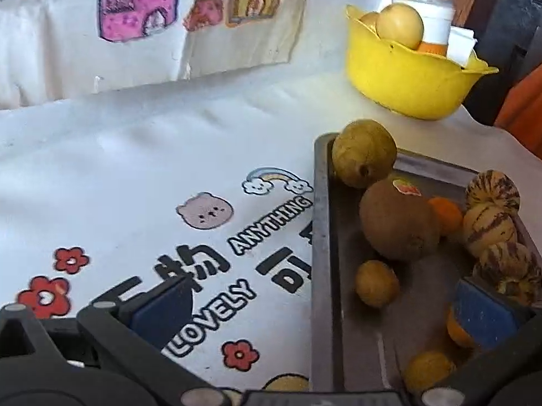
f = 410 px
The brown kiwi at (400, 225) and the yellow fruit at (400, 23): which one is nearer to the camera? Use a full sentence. Between the brown kiwi at (400, 225) and the yellow fruit at (400, 23), the lens is nearest to the brown kiwi.
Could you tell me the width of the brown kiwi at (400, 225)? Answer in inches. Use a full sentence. Width-wise, the brown kiwi at (400, 225) comes in at 1.9 inches.
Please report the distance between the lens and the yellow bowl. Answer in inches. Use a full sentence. The camera sees the yellow bowl at a depth of 18.5 inches.
